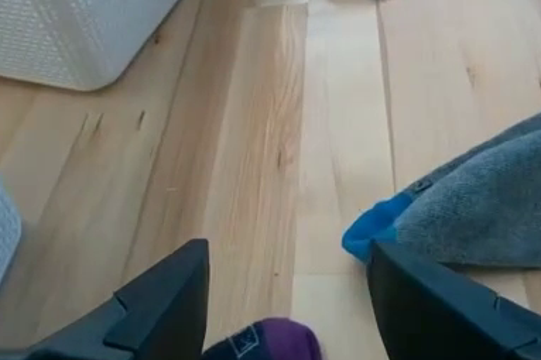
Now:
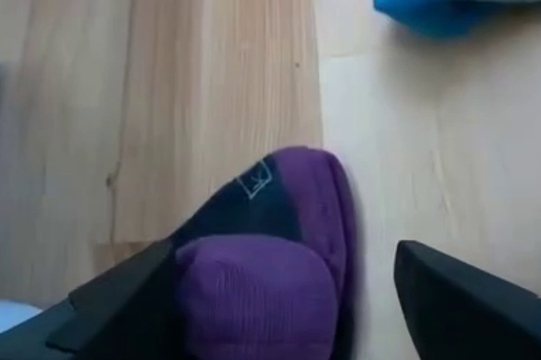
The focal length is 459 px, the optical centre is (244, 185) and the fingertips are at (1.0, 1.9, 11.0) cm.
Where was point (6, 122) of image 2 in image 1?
[16, 274]
